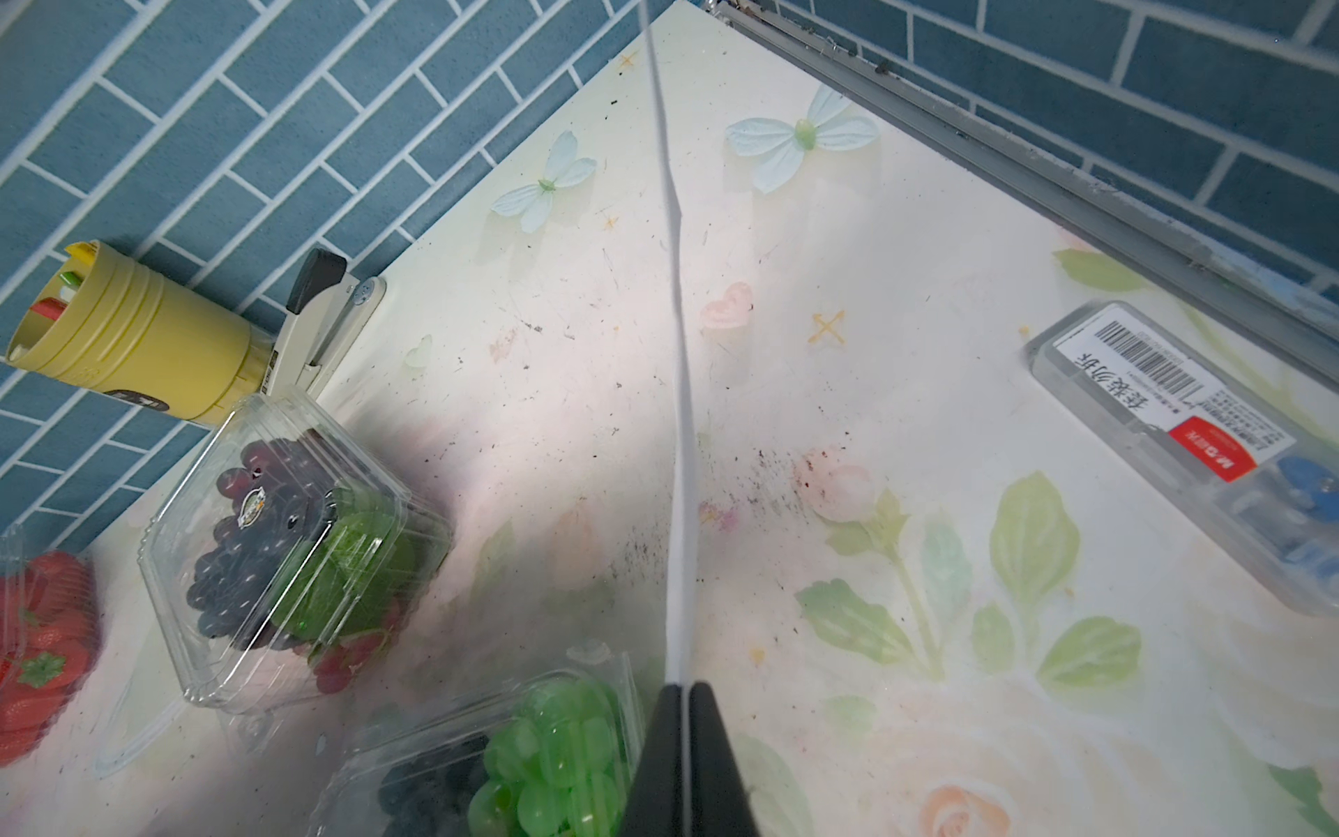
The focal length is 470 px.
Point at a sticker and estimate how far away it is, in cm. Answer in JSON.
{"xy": [1127, 358], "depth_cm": 20.9}
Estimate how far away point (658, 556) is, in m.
0.275
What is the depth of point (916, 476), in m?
0.234
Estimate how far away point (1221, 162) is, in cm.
22.4
